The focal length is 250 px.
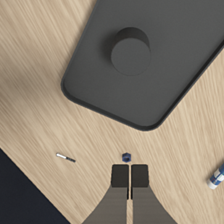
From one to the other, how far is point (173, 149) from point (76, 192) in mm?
180

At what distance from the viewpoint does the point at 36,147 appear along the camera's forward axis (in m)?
0.36

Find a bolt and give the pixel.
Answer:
(65, 157)

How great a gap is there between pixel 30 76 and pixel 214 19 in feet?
0.68

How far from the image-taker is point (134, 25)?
0.24m

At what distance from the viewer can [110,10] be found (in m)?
0.24

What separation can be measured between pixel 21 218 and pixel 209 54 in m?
0.72

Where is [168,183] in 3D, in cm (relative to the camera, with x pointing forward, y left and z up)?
(39.2, -9.1, -11.4)

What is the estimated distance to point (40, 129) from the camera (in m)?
0.34

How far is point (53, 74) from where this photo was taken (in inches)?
11.37

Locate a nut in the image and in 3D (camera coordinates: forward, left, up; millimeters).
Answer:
(128, 156), at (351, -23, -63)

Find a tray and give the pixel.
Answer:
(174, 30)

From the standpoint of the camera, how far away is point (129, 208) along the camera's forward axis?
1.439ft

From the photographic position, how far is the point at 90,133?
338mm

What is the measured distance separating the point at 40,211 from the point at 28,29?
73.2 centimetres

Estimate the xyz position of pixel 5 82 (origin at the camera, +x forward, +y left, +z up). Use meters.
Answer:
(0.300, 0.119, 0.034)

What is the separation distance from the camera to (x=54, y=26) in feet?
0.84
